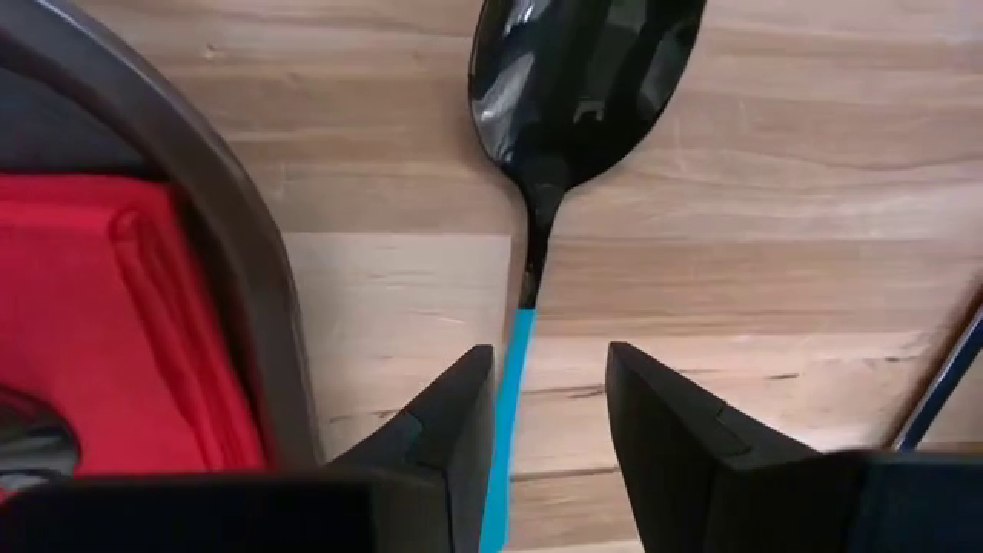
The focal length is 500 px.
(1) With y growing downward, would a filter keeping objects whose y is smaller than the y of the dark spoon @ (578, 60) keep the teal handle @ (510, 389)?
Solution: no
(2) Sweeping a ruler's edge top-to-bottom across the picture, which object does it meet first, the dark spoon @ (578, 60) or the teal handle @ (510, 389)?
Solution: the dark spoon
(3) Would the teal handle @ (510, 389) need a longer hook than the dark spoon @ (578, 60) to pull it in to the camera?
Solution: yes
